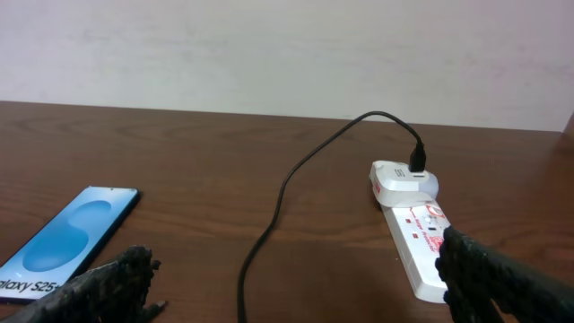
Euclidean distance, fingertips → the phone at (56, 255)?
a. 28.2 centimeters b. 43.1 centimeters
a. 28.2 centimeters
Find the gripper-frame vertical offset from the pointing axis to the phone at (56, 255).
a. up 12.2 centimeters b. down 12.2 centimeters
b. down 12.2 centimeters
